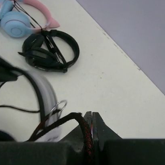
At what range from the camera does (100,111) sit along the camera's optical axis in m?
0.562

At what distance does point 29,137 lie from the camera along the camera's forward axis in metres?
0.449

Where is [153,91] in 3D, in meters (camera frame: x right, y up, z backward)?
(0.320, -0.042, -0.692)

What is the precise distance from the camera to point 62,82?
22.05 inches

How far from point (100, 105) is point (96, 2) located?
17.84 inches

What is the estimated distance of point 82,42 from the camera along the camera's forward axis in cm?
66.8

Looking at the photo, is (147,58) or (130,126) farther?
(147,58)

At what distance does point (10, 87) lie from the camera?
0.492 metres

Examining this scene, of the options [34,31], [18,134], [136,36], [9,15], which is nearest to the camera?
[18,134]

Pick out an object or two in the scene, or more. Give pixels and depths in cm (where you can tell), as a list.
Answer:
- white headband (44,92): 21.9 cm
- thin black braided cable (62,122)

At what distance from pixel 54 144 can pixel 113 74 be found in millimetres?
636

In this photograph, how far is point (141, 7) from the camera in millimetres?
579

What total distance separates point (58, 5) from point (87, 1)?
0.135 meters

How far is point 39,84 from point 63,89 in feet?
1.072

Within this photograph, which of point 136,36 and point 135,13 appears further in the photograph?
point 136,36

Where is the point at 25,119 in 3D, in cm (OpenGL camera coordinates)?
(-16.5, -10.9, -46.8)

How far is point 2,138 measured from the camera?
10.84 inches

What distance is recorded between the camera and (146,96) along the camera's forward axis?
0.667 metres
